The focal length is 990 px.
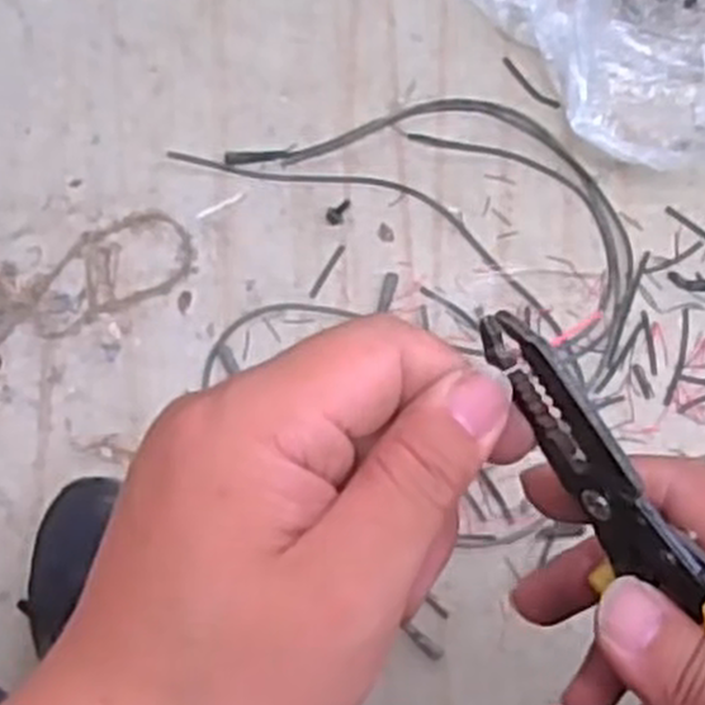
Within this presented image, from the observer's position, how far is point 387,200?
794 mm

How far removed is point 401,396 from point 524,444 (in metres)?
0.034

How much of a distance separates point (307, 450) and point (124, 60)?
0.692m

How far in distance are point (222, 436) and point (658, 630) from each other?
10.4cm

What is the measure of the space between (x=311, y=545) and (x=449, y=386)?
48mm

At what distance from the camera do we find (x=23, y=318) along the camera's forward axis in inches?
31.10

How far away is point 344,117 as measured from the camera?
80.9 centimetres

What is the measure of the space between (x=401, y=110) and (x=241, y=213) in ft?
0.494

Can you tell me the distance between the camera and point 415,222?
0.791 m

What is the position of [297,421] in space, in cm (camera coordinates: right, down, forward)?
(-1.0, 1.4, 20.1)

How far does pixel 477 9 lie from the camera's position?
2.688ft

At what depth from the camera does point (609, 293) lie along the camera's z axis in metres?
0.768

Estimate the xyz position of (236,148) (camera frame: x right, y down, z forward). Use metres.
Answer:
(-0.086, -0.156, 0.808)

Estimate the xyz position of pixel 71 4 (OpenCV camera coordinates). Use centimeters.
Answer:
(-21.2, -26.8, 84.0)

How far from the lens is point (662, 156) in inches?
28.91

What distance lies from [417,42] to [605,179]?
186mm

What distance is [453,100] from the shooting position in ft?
2.653

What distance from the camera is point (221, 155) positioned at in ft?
2.650
